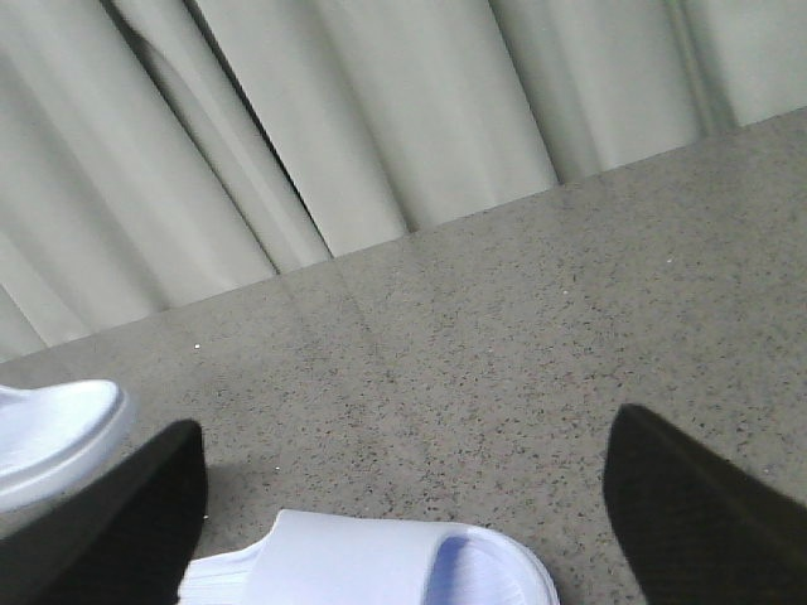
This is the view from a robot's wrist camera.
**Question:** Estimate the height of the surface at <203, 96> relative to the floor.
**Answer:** Measured up from the floor, the surface at <203, 96> is at 213 millimetres.

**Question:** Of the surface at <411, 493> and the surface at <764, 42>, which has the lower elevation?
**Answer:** Of the surface at <411, 493> and the surface at <764, 42>, the surface at <411, 493> is lower.

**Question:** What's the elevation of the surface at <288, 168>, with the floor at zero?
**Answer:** Relative to the floor, the height of the surface at <288, 168> is 114 millimetres.

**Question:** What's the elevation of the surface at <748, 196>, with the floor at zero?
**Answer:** The surface at <748, 196> is 0 millimetres above the floor.

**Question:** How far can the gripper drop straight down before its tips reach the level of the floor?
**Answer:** The tool tip's height over the floor is 165 millimetres.

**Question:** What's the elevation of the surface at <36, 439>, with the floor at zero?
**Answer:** Relative to the floor, the height of the surface at <36, 439> is 108 millimetres.

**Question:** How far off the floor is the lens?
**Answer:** The camera is 241 millimetres above the floor.

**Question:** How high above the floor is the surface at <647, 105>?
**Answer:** The surface at <647, 105> is 48 millimetres above the floor.

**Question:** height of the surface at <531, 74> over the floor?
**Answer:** Measured up from the floor, the surface at <531, 74> is at 112 millimetres.

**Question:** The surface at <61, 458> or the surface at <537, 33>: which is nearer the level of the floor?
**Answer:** The one that's lower is the surface at <61, 458>.

